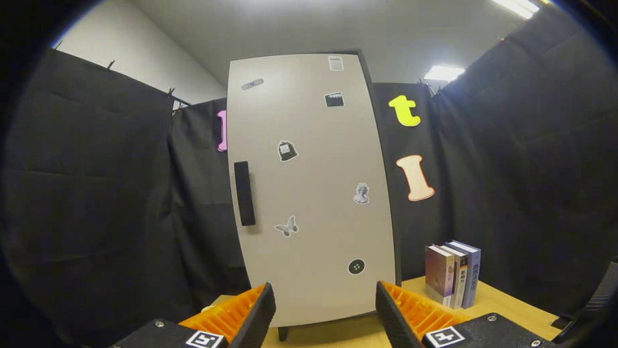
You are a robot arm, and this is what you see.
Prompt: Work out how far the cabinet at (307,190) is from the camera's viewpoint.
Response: I'd estimate 37.4 centimeters.

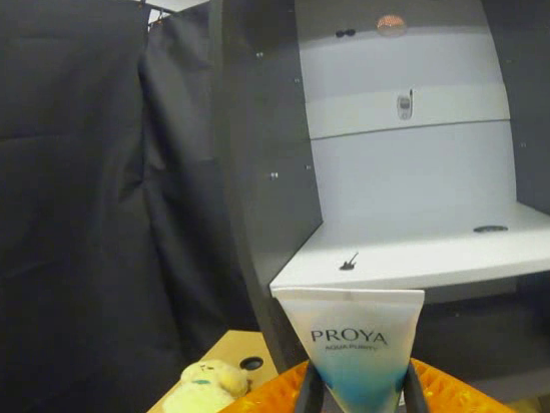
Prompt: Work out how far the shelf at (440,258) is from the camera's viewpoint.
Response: I'd estimate 27.9 centimeters.

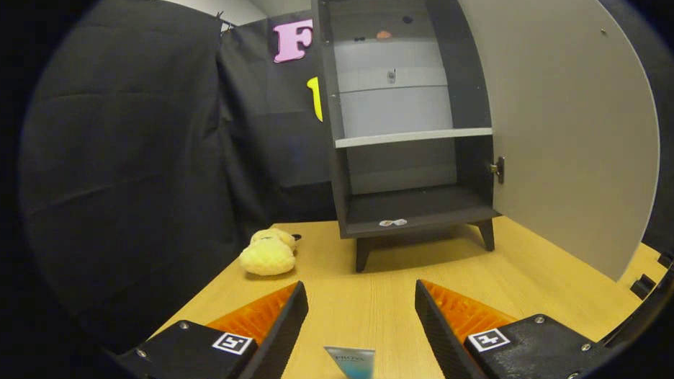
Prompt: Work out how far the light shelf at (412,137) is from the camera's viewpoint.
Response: I'd estimate 41.9 centimeters.

